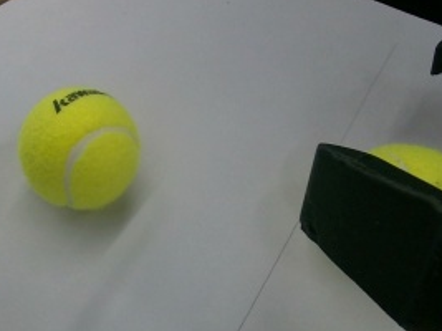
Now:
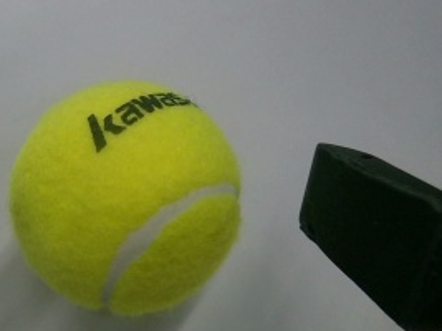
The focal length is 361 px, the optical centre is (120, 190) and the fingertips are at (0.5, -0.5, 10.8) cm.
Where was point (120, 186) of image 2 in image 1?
[66, 126]
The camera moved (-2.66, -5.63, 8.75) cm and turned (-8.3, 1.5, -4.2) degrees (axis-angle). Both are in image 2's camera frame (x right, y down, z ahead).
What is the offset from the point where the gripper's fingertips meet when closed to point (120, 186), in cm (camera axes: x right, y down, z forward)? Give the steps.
In image 1: (66, 126)
Lens distortion: small
Without the rotation = (66, 126) rotated by (8.3, -1.5, 4.2) degrees = (61, 66)
Parallax in y = 66 - 186 = -120 px
Pixels from centre = 66 - 190 = -124 px
Depth = (focal length * move down - pixels from centre * move ahead) / parallax = (361 * (-5.63) - (-124) * 8.75) / (-120) = (-2032.43 - (-1085)) / (-120) = -947.43 / (-120) = 7.9 cm
Right of the camera = (x - centre x) * depth / focal length = (120 - 120) * 7.9 / 361 = 0.0 cm
Down from the camera = (y - centre y) * depth / focal length = (186 - 190) * 7.9 / 361 = -0.1 cm
Offset = (right, down, depth) - fingertips = (0.0, -0.1, 7.9) - (0.5, -0.5, 10.8) = (-0.5, 0.4, -2.9) cm
Between the fingers? maybe
